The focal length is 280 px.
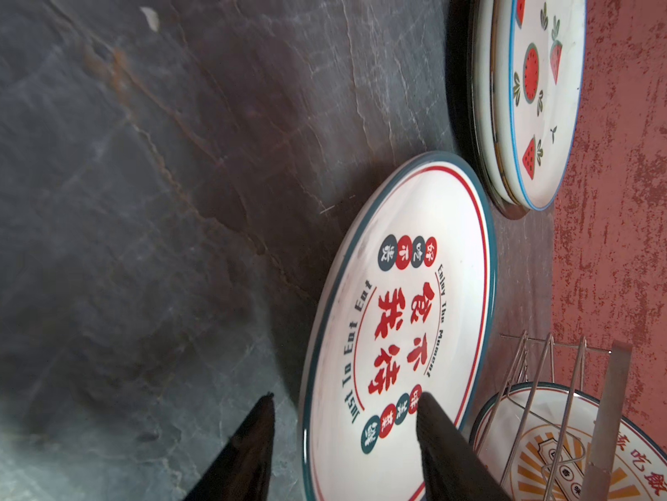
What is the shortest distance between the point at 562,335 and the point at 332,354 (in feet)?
2.156

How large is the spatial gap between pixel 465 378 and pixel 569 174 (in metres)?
0.410

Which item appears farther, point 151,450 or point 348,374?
point 348,374

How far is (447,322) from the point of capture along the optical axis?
0.212m

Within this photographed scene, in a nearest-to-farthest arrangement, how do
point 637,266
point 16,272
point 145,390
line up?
point 16,272 < point 145,390 < point 637,266

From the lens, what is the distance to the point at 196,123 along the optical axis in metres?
0.099

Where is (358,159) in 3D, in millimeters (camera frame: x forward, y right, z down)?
(149, 14, -45)

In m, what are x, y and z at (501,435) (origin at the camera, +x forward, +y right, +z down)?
(0.274, 0.169, 0.173)

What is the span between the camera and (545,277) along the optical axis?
0.465 meters

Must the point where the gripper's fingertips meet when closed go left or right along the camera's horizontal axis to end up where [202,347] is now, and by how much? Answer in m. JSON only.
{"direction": "left", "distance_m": 0.053}

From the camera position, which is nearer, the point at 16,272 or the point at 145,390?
the point at 16,272

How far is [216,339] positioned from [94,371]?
0.036 m

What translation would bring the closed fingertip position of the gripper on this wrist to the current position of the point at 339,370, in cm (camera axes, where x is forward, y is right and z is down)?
(3.8, -0.1, 0.2)

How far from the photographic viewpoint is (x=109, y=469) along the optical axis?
0.095 m

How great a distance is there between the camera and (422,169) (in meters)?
0.146

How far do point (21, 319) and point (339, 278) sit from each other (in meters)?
0.094

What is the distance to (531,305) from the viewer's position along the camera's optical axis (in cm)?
42.3

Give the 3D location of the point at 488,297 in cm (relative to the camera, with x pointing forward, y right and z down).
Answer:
(22.9, 13.0, 3.6)

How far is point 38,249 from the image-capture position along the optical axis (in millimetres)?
79

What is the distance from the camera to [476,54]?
165 mm

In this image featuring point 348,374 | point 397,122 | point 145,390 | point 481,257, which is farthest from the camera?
point 481,257

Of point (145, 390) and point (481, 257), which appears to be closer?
point (145, 390)

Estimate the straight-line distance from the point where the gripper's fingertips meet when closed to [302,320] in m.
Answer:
0.052

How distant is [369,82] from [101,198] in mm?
127

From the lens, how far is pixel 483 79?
16.5 centimetres

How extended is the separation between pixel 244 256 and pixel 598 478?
0.290 meters

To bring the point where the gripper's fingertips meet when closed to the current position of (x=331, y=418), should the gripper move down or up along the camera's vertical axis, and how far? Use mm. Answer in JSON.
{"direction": "down", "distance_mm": 23}
